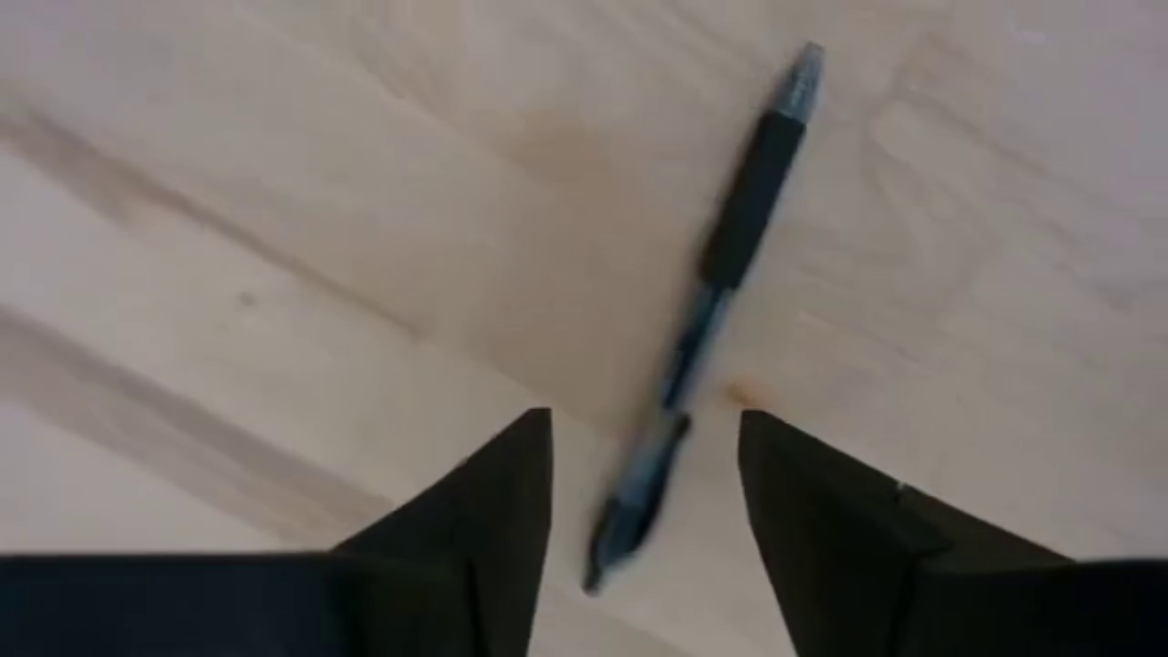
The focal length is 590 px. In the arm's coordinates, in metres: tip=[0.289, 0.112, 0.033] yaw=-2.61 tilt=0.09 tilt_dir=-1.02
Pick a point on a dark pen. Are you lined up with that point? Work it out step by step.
Dark pen: pixel (703, 316)
Where the gripper would land: (625, 342)
Error right in the picture ≈ 0.022 m
Error up in the picture ≈ 0.008 m
Picture right, in the arm's axes = (cos(yaw), sin(yaw)) = (cos(-2.61), sin(-2.61)) = (-0.862, -0.507)
Picture up, in the arm's axes = (-sin(yaw), cos(yaw)) = (0.507, -0.862)
Move = error right · picture right + error up · picture up = 0.022 · (-0.862, -0.507) + 0.008 · (0.507, -0.862) = (-0.015, -0.018) m
New position = tip + move = (0.289, 0.112) + (-0.015, -0.018) = (0.274, 0.094) m
Distance to move = √((-0.015)² + (-0.018)²) = 0.023 m
Lined up (within 0.02 m)? 0.023 ≥ 0.02, so no
